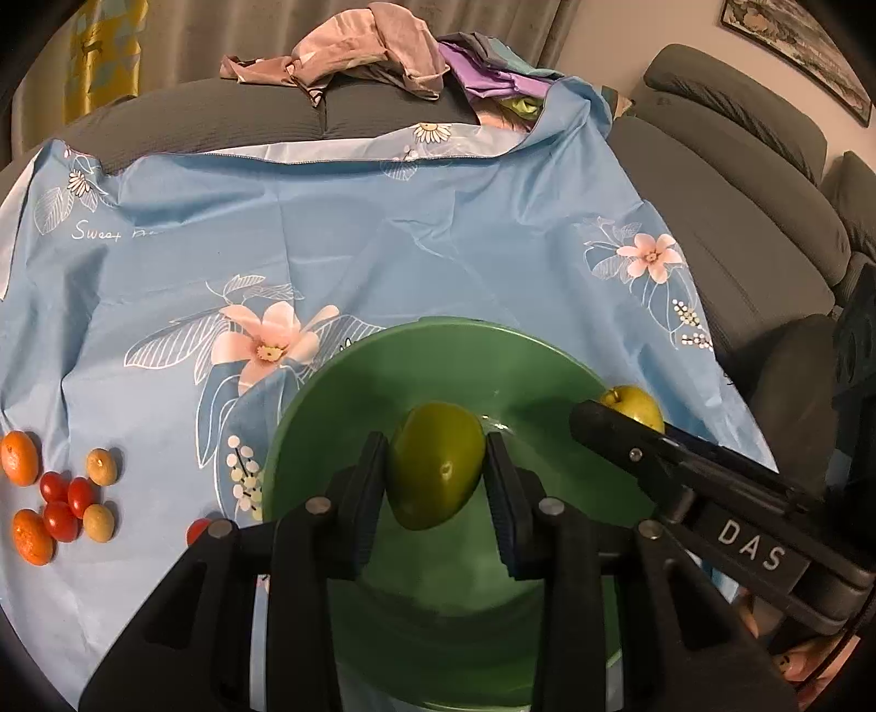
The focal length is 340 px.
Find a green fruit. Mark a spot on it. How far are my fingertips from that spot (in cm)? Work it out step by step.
Where the fingertips would meet: pixel (438, 446), depth ≈ 13.1 cm
Green fruit: pixel (436, 472), depth ≈ 9.5 cm
Ahead = object depth - fingertip depth = 9.5 - 13.1 = -3.6 cm
Right of the fingertips ≈ 0.0 cm
Down from the fingertips ≈ -0.2 cm
Distance = sqrt(ahead^2 + right^2 + down^2) = sqrt((-3.6)^2 + 0.0^2 + (-0.2)^2) = 3.6 cm
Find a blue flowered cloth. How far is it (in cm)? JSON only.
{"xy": [438, 230], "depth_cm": 40.7}
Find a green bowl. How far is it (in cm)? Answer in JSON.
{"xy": [340, 405], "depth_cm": 17.5}
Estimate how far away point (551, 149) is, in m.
0.487
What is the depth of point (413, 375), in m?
0.209
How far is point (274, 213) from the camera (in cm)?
37.4
